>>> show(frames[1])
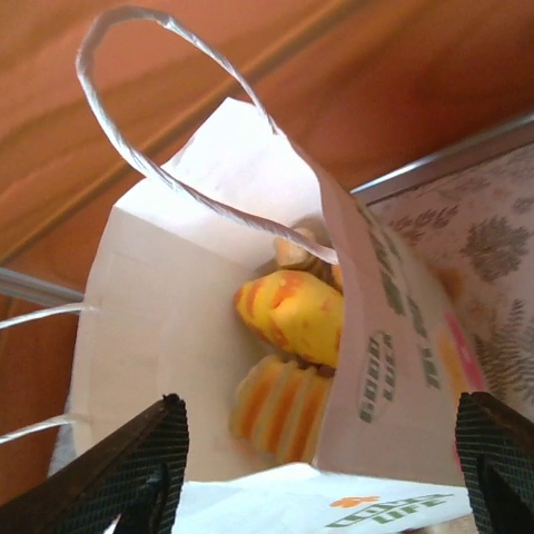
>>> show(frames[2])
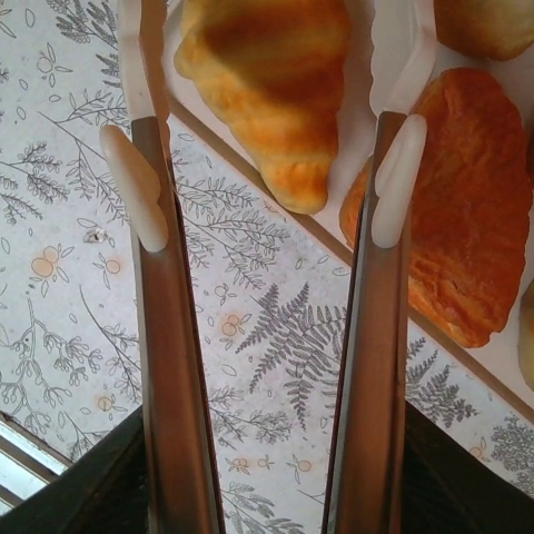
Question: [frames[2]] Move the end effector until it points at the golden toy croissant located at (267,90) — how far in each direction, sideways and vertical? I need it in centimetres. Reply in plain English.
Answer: 0.1 cm left and 5.7 cm up should do it.

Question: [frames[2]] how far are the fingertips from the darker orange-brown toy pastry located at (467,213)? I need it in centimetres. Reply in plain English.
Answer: I'd put it at 15.4 cm.

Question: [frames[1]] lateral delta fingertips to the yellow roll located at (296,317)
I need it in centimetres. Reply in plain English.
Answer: Maybe 1.4 cm left.

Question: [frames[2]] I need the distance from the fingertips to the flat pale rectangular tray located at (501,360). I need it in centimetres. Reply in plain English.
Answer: 22.2 cm in a straight line.

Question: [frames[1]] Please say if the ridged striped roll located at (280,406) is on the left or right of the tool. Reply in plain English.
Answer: left

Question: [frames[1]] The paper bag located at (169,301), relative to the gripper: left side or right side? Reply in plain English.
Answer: Easy: left.

